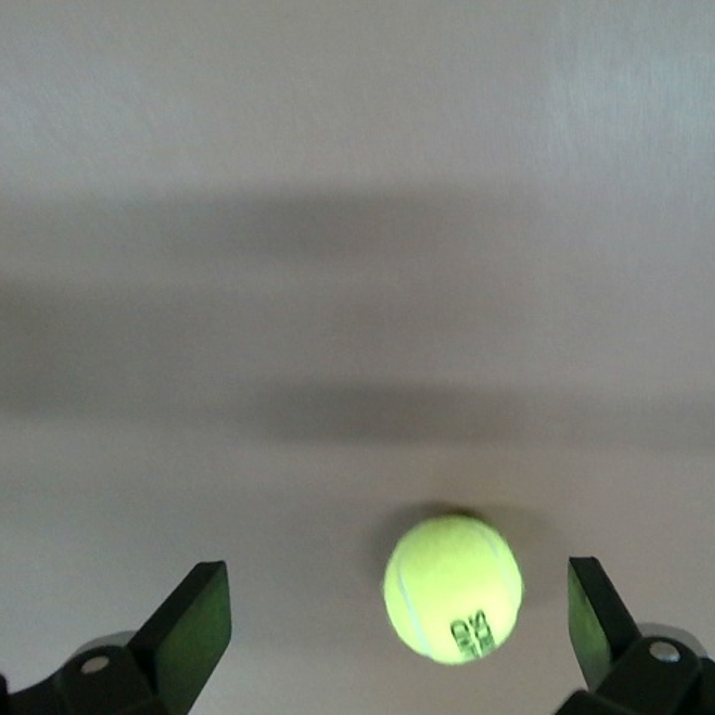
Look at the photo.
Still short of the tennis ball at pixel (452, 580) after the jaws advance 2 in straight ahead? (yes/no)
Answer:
Yes
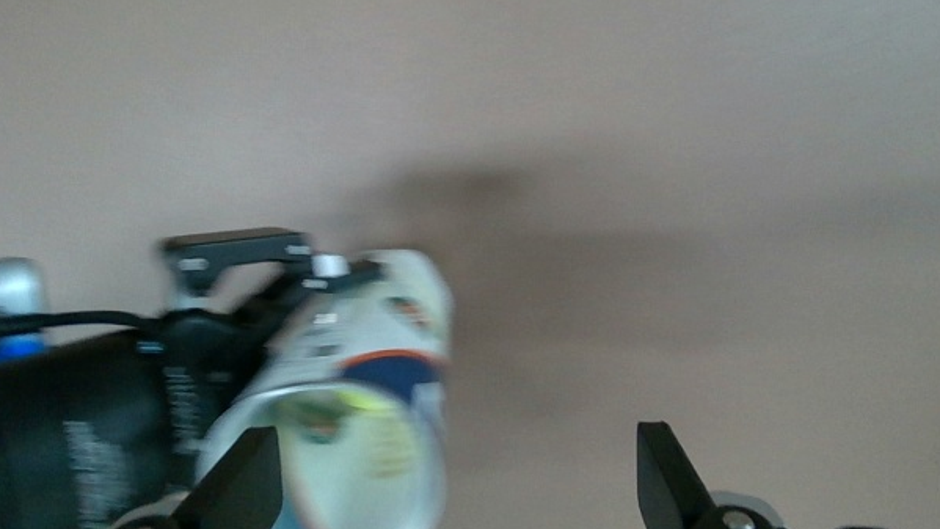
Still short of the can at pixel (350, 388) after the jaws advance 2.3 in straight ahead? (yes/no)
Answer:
No
